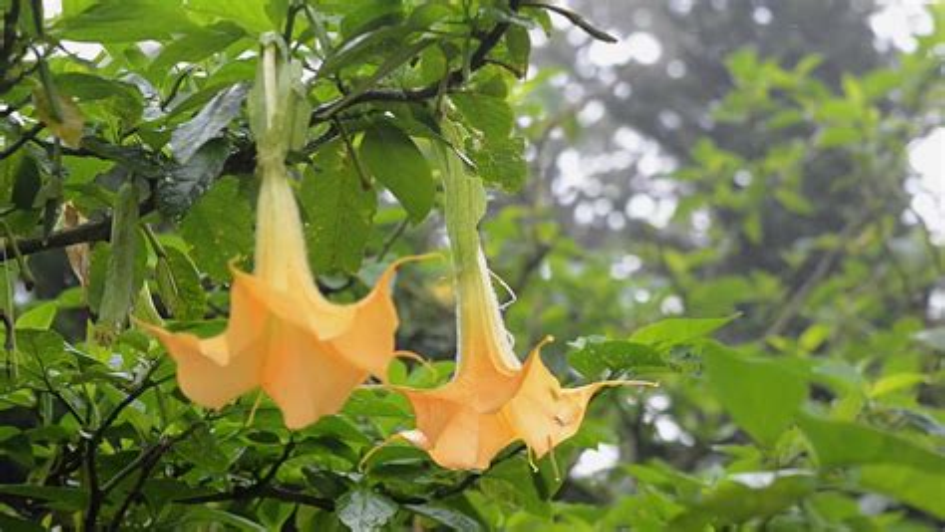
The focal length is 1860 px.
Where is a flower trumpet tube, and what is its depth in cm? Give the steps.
Pixel: (286, 299)
Opposite edges: (274, 44), (290, 427)
Span in pixels = sqrt((290 - 274)**2 + (427 - 44)**2) = 383 px
True span ~ 23.9 cm
Depth = focal length * true span / span in pixels = 1860 * 23.9 / 383 = 116.1 cm
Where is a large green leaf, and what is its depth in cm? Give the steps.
Pixel: (337, 210)
Opposite edges: (333, 142), (339, 269)
Span in pixels = sqrt((339 - 333)**2 + (269 - 142)**2) = 127 px
True span ~ 10.6 cm
Depth = focal length * true span / span in pixels = 1860 * 10.6 / 127 = 155.2 cm
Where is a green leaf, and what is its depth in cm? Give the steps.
Pixel: (122, 260)
Opposite edges: (114, 325), (130, 182)
Span in pixels = sqrt((130 - 114)**2 + (325 - 182)**2) = 144 px
True span ~ 10.7 cm
Depth = focal length * true span / span in pixels = 1860 * 10.7 / 144 = 138.2 cm
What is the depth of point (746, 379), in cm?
112.2
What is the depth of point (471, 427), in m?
1.298
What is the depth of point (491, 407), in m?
1.295
